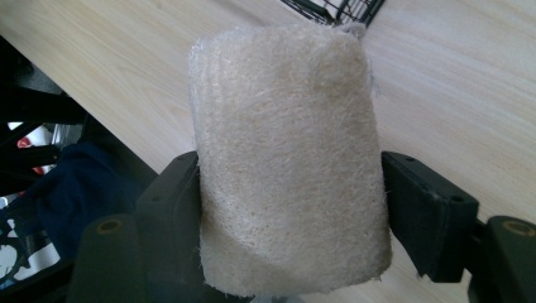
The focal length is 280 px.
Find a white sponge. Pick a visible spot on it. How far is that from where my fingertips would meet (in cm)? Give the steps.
Where the fingertips would meet: at (289, 167), depth ≈ 11.2 cm
White sponge: at (295, 229), depth ≈ 7.7 cm
Forward = object depth - fingertip depth = 7.7 - 11.2 = -3.5 cm
Right of the fingertips ≈ -0.1 cm
Down from the fingertips ≈ 1.5 cm
Distance = sqrt(forward^2 + right^2 + down^2) = sqrt((-3.5)^2 + (-0.1)^2 + 1.5^2) = 3.8 cm
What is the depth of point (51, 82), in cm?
135.4
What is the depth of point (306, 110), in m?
0.074
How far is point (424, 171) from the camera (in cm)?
8.0
